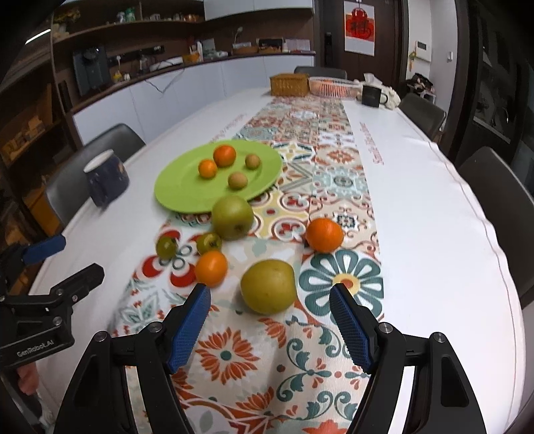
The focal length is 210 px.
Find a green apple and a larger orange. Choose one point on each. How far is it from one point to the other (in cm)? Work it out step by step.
Green apple: at (232, 217), depth: about 21.3 cm
Larger orange: at (324, 234), depth: about 19.8 cm
Offset in the image plane: about 9.4 cm
Depth offset = 21.3 - 19.8 = 1.5 cm
Straight-line distance = sqrt(offset in the image plane^2 + depth offset^2) = sqrt(9.4^2 + 1.5^2) = 9.5 cm
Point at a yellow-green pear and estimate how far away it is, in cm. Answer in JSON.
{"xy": [267, 286], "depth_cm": 15.7}
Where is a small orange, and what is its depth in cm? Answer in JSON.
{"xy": [211, 268], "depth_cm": 18.6}
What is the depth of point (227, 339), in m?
0.163
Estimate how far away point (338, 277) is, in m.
0.200
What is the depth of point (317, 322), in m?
0.170
